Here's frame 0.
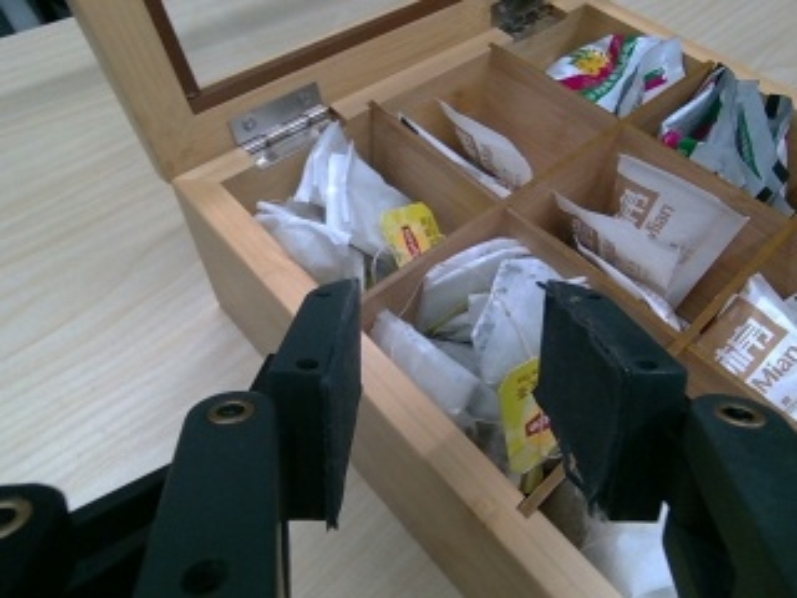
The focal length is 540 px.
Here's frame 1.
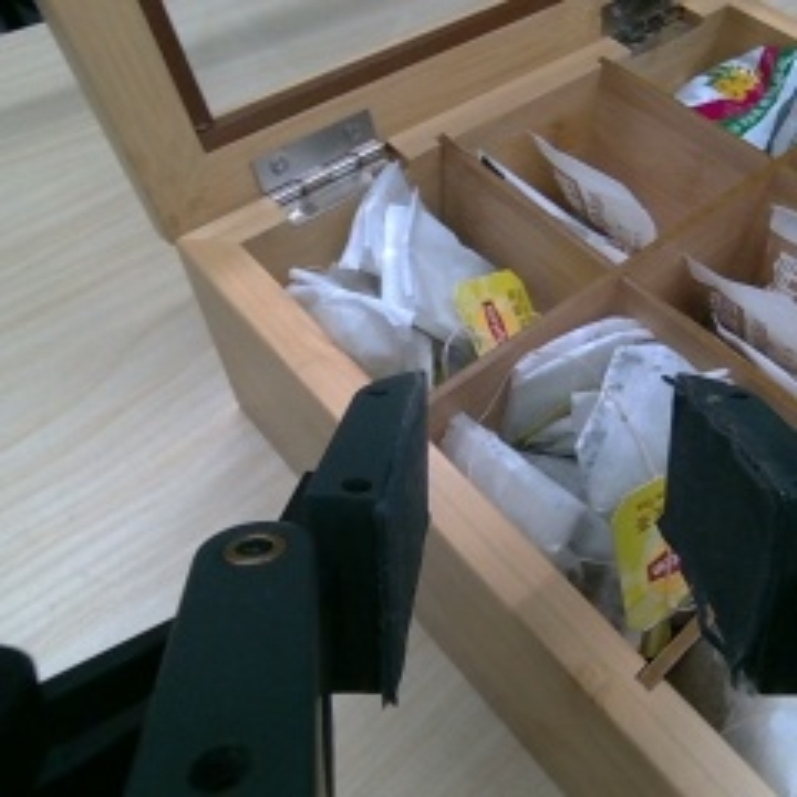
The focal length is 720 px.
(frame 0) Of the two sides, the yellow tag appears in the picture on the right.
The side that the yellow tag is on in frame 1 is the right.
